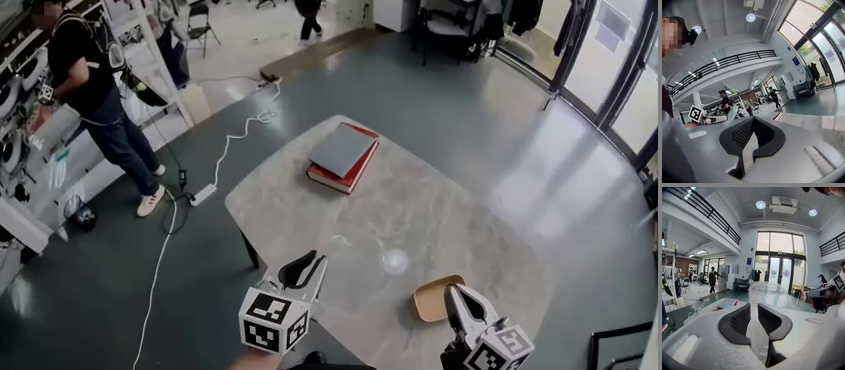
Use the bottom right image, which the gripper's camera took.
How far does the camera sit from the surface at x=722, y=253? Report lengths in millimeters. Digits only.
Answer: 3845
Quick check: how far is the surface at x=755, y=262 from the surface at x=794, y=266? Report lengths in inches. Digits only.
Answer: 105
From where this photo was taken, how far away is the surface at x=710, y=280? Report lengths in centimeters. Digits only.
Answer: 281
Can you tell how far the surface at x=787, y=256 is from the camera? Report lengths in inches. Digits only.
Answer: 123
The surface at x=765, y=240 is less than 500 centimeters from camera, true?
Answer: Yes
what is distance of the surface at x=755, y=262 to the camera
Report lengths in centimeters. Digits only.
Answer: 366
